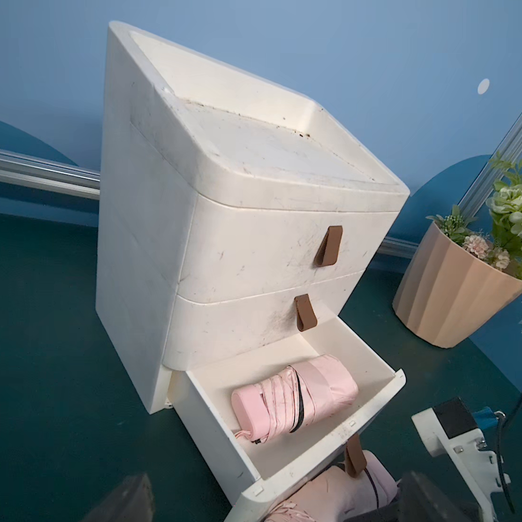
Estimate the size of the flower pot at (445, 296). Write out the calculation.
Physical span: about 16.2 cm
Edges: (423, 339), (476, 258)
Apparent span = sqrt((476 - 423)^2 + (339 - 258)^2) = 97 px
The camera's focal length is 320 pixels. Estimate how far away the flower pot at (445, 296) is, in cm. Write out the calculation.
Distance from the camera = focal length * physical span / apparent span = 320 * 16.2 / 97 = 53.4 cm
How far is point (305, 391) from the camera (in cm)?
33.4
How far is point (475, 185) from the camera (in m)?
0.751
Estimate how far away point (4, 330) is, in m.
0.322
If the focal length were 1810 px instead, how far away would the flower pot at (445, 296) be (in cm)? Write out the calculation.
Distance from the camera = focal length * physical span / apparent span = 1810 * 16.2 / 97 = 302.3 cm
